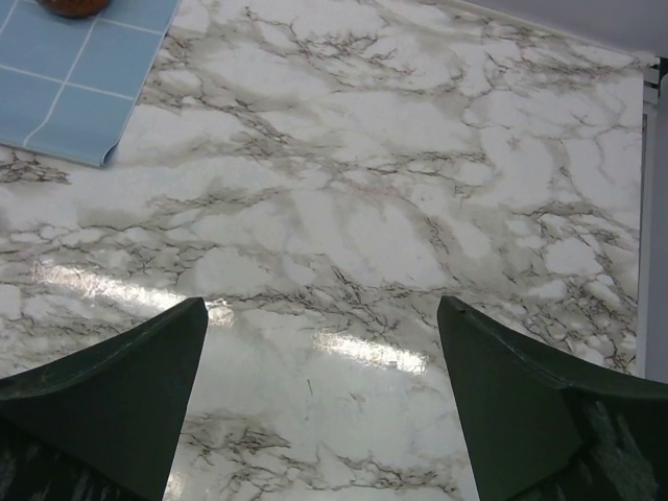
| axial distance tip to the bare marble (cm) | 24.8 |
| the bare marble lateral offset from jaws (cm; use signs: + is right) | 0.7 |
